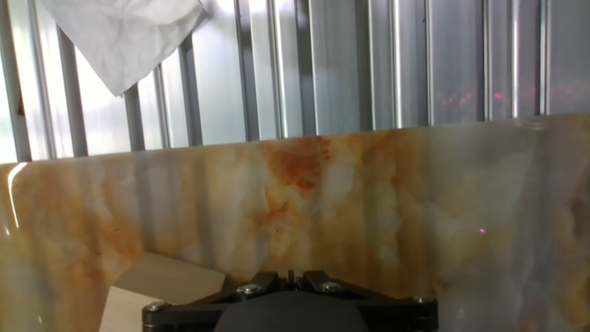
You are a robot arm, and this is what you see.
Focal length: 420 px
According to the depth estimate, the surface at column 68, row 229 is 298 millimeters from the camera.
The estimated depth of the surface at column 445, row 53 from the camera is 285 millimeters.
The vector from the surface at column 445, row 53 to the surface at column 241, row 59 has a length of 140 millimeters.
